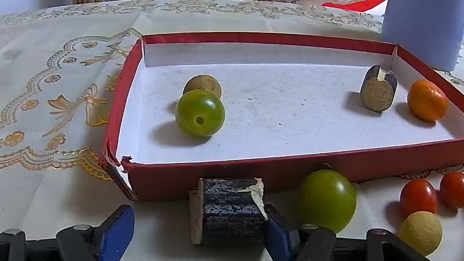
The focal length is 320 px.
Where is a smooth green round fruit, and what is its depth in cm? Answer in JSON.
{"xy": [200, 112], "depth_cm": 20.9}
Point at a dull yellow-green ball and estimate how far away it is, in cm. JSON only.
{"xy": [420, 231], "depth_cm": 13.3}
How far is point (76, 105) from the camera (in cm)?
25.6
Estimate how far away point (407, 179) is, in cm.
18.9
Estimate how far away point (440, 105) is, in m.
0.233
